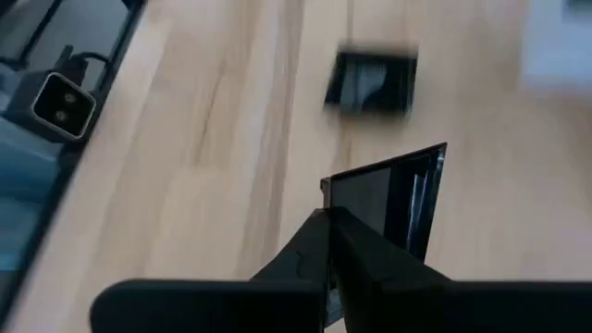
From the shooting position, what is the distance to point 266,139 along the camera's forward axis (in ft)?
0.766

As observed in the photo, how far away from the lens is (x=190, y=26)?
306 millimetres

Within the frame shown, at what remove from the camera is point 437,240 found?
18.2 centimetres

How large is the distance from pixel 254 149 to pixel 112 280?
13.7 centimetres

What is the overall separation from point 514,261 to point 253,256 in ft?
0.513

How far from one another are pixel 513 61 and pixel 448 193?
0.394ft

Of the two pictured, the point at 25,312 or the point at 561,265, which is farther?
the point at 25,312

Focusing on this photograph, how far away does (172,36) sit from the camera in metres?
0.304

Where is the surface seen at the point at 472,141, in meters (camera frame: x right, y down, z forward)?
(0.120, -0.019, 0.203)

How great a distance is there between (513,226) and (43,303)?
1.043ft

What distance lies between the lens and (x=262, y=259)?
0.196 metres

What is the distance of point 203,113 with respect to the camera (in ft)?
0.837

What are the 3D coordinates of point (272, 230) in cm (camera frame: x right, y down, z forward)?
(-1.7, 4.2, 20.3)

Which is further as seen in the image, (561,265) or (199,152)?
(199,152)

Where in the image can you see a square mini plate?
(388,198)

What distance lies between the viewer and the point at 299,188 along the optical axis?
212mm

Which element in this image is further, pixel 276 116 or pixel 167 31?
pixel 167 31

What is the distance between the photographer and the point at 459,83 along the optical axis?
223mm
